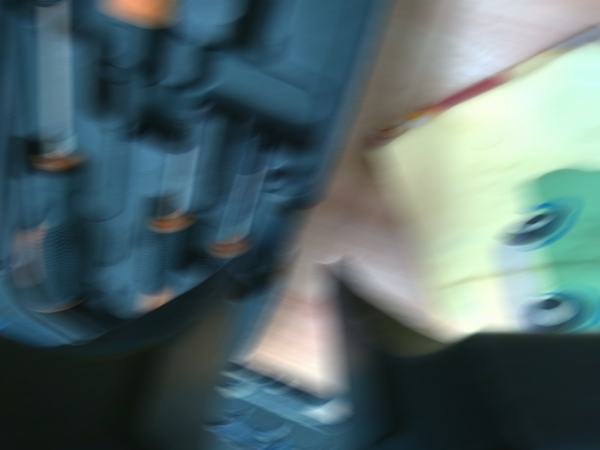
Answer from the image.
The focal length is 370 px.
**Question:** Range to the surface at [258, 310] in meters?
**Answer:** 0.171 meters.

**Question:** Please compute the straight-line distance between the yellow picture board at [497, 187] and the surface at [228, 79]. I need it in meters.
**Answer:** 0.104 meters.

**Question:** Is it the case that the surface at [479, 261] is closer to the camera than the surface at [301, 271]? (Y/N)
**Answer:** Y.

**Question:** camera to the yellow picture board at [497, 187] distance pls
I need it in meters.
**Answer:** 0.130 meters.

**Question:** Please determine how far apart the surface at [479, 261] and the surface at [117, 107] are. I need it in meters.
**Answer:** 0.160 meters.

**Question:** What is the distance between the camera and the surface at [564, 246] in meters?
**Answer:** 0.136 meters.

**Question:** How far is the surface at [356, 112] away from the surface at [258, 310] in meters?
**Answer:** 0.098 meters.

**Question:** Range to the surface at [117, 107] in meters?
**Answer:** 0.149 meters.

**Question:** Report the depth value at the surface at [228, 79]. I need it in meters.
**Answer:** 0.130 meters.

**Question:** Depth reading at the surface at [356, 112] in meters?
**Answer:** 0.145 meters.

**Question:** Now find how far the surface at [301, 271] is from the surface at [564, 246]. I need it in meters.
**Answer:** 0.112 meters.

